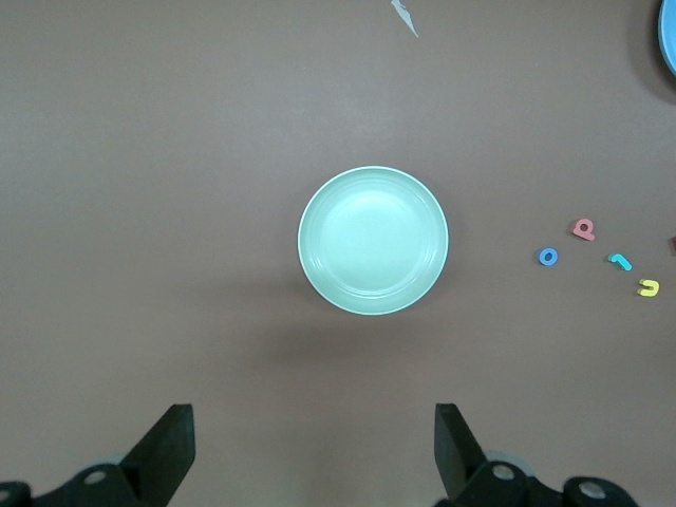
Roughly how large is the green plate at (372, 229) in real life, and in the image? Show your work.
Real size ≈ 19.7 cm
Edges: (298, 240), (448, 240)
Size in pixels = 448 - 298 = 150 px
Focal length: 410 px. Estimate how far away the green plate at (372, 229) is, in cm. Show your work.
Distance from the camera = focal length * real size / size in pixels = 410 * 19.7 / 150 = 53.8 cm
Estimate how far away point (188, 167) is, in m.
0.54
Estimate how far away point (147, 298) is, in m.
0.57
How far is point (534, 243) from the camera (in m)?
0.57
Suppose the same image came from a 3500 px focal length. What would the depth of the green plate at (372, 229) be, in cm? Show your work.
Distance from the camera = focal length * real size / size in pixels = 3500 * 19.7 / 150 = 459.7 cm
